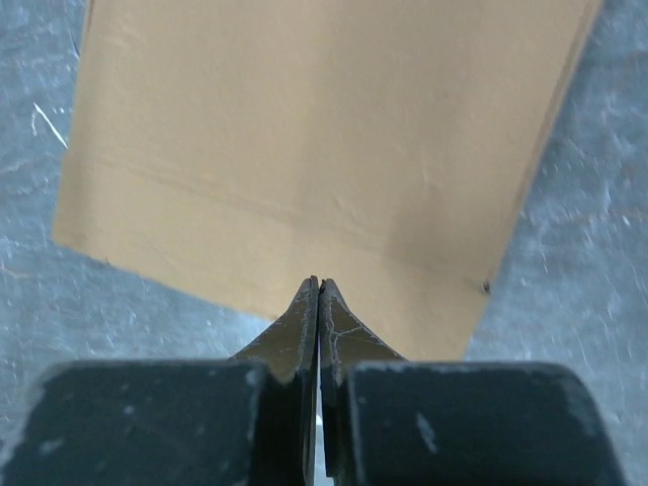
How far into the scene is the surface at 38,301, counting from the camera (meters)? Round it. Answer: 0.35m.
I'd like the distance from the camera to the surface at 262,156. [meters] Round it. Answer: 0.21m.
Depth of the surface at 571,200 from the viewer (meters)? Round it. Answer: 0.24m.
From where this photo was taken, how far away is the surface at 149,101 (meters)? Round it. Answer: 0.22m.
